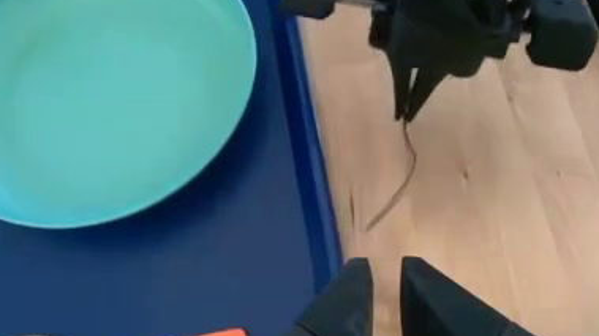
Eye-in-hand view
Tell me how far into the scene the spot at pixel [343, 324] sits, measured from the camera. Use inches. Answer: About 2.9 inches
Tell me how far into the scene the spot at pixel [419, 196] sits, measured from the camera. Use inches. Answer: About 14.6 inches
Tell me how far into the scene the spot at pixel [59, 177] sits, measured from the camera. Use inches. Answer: About 15.5 inches
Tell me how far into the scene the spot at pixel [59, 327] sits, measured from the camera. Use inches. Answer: About 13.8 inches
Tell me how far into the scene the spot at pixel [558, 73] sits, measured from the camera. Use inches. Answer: About 16.0 inches
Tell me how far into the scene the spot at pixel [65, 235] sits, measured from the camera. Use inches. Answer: About 14.9 inches
